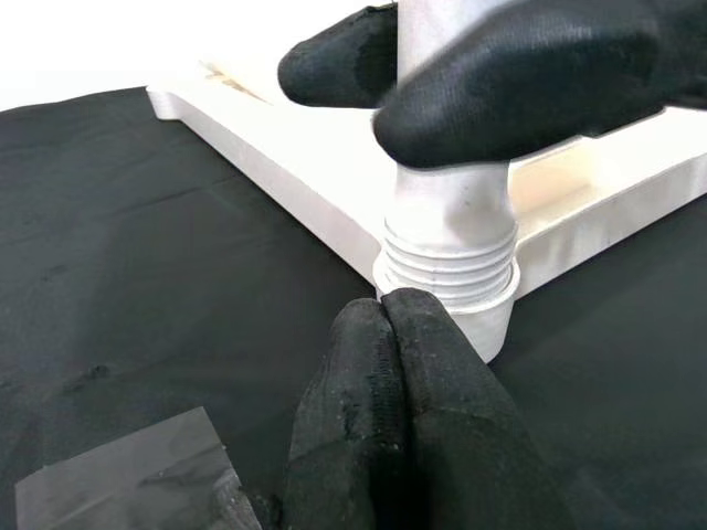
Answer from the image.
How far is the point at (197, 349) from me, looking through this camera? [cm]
around 18.5 centimeters
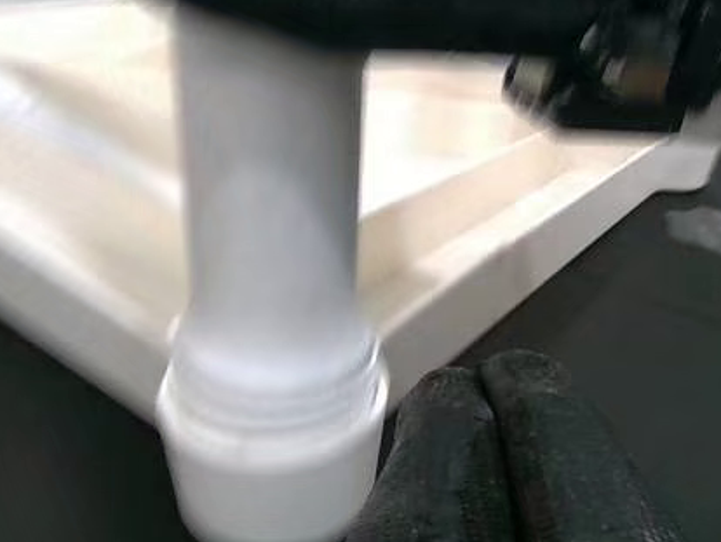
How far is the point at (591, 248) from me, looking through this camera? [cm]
around 31.7 centimeters
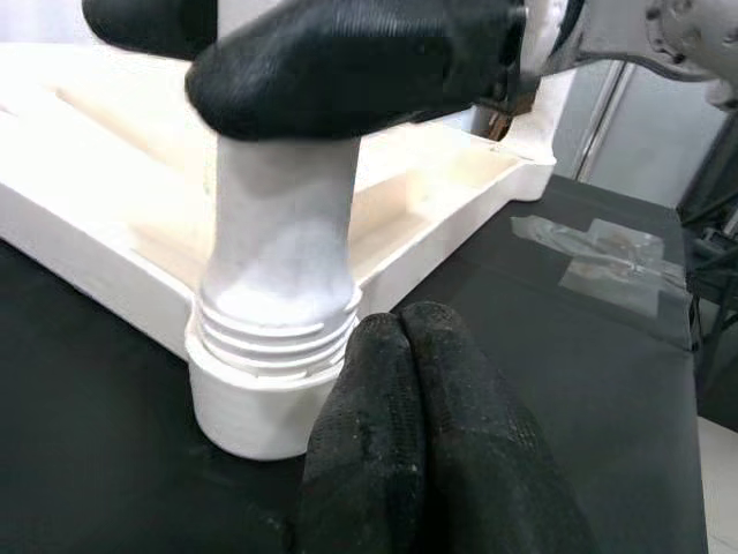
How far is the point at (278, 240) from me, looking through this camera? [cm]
around 10.4 centimeters
